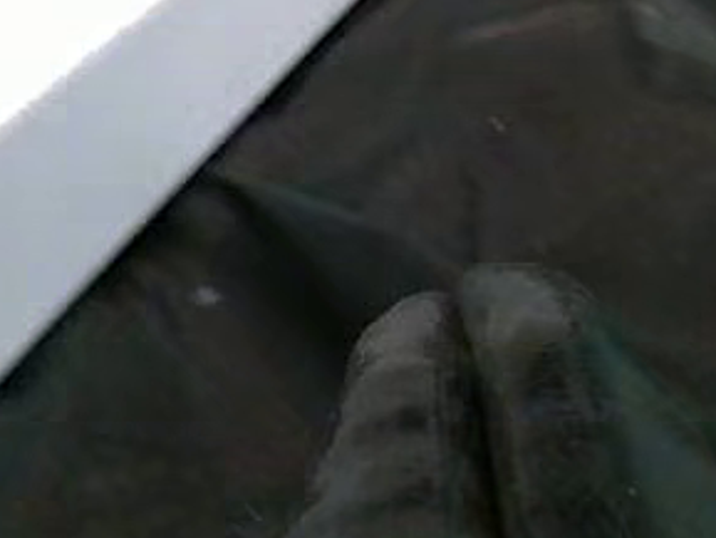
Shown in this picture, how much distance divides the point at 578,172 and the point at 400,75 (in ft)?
0.137

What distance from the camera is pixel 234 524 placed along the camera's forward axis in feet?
0.354

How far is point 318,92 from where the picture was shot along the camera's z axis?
16.4 cm

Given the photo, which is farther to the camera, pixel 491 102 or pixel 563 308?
pixel 491 102

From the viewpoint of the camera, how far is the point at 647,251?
13.8cm

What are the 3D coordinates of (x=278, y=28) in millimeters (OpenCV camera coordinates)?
(-13, -38, 159)

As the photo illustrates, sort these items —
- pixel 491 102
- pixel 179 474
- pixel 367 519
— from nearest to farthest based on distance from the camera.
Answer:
1. pixel 367 519
2. pixel 179 474
3. pixel 491 102

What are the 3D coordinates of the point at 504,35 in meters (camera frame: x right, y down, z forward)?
(0.028, -0.045, 0.190)

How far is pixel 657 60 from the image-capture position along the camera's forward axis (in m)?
0.172

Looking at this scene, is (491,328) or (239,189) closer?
(491,328)

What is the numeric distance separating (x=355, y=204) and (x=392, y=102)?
0.037m

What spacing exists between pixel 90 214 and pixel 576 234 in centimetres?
6.7

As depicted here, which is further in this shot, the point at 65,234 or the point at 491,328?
the point at 65,234

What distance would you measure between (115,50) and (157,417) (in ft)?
0.150

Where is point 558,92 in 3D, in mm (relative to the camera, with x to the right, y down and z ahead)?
(35, -31, 172)

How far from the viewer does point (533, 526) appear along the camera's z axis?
2.40 inches

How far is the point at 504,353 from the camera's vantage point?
7.3 cm

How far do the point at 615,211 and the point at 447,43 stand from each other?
0.061 meters

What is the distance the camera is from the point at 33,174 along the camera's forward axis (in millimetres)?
119

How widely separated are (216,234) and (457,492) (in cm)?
8.5

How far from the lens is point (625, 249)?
0.458 ft

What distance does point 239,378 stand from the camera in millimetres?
124

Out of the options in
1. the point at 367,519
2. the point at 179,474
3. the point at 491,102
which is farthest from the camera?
the point at 491,102
